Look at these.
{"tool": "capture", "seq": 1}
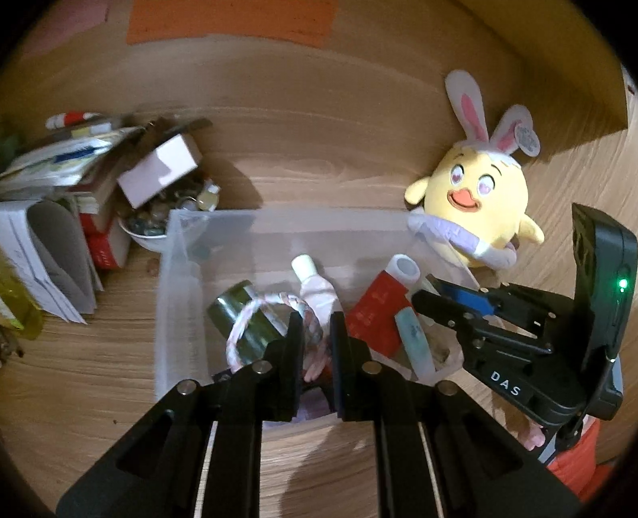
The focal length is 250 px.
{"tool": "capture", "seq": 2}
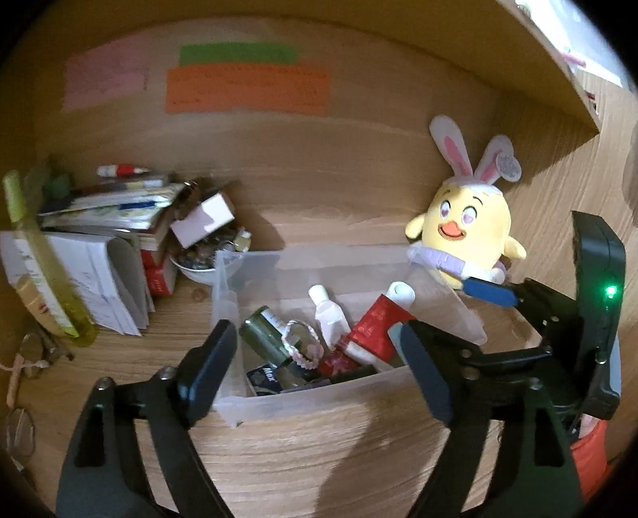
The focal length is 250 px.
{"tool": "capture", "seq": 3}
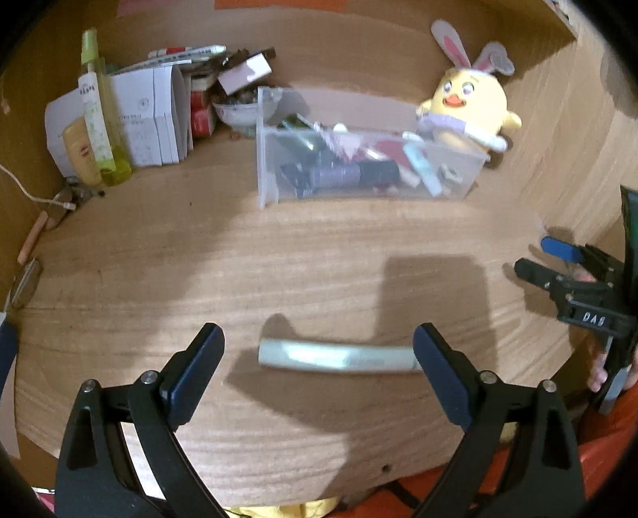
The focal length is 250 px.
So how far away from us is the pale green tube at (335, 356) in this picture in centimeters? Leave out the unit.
13.1

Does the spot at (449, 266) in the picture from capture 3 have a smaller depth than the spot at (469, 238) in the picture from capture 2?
Yes

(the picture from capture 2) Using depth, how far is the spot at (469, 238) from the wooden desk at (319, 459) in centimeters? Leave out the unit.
32.8

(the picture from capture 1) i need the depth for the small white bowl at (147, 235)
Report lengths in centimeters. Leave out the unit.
17.6

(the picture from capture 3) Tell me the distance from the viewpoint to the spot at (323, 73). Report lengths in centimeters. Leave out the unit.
33.9

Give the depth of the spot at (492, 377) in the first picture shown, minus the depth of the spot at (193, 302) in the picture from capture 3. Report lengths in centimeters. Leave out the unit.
-6.1

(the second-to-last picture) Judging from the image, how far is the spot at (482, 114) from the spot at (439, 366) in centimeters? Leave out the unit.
45.5

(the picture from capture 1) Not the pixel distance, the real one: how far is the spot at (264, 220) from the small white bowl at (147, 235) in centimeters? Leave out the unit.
10.7

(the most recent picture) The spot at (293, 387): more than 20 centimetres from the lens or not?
No

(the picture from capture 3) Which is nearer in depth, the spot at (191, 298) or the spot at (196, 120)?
spot at (191, 298)

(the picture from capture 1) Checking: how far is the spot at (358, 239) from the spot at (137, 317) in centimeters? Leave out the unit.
23.1

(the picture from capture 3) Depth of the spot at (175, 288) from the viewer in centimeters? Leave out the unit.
16.0

